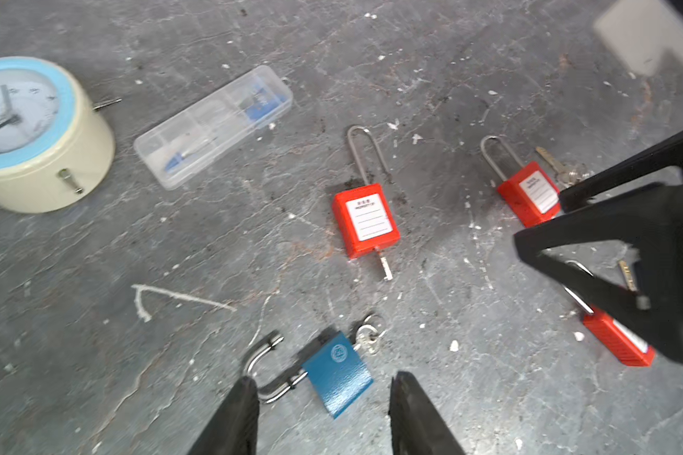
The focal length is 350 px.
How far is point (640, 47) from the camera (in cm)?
13.4
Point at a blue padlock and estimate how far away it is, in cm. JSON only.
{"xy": [334, 369], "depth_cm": 22.8}
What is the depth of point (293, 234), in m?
0.27
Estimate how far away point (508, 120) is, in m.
0.36
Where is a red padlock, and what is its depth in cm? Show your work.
Position in the image: (529, 190)
Edges: (498, 192), (536, 163)
Size in pixels = sqrt((536 - 498)**2 + (192 - 163)**2) = 48 px
Physical size ~ 4.3 cm
Distance = focal length * physical size / size in pixels = 350 * 4.3 / 48 = 31.4 cm
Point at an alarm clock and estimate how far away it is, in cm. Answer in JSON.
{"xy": [10, 131], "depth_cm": 20.9}
